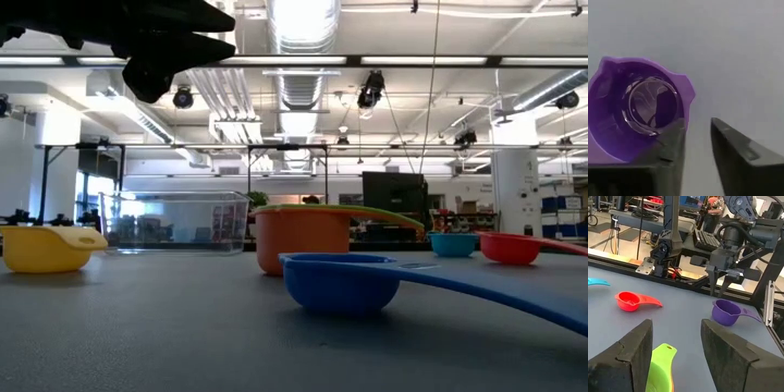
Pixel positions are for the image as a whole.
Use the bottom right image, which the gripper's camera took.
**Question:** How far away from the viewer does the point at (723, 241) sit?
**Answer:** 47.1 centimeters

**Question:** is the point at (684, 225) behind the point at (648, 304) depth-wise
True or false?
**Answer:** true

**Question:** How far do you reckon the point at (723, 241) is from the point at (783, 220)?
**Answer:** 13.3 centimeters

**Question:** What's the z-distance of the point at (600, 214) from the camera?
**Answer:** 487.2 centimeters

